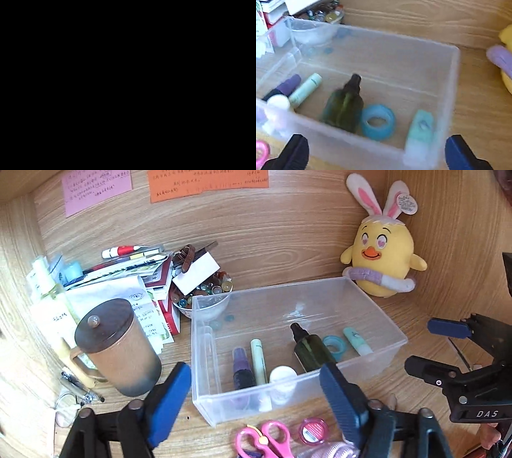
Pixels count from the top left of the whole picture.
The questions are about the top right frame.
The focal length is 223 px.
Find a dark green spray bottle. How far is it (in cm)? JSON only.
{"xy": [346, 105], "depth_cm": 24.2}
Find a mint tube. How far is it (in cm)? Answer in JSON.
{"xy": [421, 131], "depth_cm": 23.9}
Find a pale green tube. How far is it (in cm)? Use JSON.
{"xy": [305, 89], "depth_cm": 28.5}
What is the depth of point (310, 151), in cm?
22.6
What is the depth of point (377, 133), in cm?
23.8
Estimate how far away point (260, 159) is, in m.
0.214
